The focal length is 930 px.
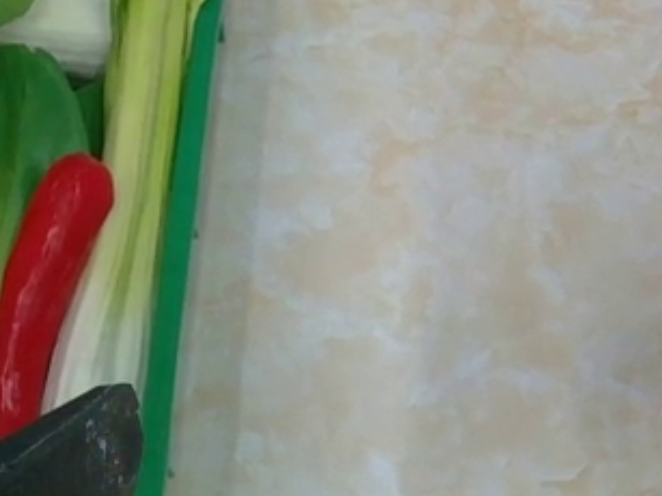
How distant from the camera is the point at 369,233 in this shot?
1.648ft

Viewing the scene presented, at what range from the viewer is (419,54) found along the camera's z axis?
0.55 meters

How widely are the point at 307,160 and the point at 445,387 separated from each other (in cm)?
14.8

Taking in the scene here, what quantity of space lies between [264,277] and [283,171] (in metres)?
0.06

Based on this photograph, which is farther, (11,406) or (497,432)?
(497,432)

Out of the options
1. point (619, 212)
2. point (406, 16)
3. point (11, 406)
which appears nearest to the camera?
point (11, 406)

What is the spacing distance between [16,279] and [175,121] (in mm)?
110

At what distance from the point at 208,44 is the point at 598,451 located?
28.3 cm

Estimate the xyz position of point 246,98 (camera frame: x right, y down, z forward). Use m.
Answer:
(-0.046, -0.084, 0.536)

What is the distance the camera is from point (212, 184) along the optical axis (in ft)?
1.68

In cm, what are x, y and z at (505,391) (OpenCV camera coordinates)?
(8.9, 7.3, 46.6)

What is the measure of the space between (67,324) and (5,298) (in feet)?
0.09

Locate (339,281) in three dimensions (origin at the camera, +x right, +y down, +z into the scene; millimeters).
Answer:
(5, 18, 490)

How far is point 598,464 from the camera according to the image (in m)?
0.45

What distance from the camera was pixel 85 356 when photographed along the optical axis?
406 millimetres

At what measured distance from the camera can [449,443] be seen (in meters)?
0.46

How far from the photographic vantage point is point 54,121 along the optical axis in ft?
1.40

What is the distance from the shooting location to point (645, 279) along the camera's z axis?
495 mm

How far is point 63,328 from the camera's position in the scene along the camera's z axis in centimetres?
41.0

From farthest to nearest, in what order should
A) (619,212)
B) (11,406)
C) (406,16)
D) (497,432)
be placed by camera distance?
(406,16) > (619,212) > (497,432) > (11,406)

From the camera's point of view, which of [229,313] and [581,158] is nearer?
[229,313]

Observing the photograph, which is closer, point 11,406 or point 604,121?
point 11,406

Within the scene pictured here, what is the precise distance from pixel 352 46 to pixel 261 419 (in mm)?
228
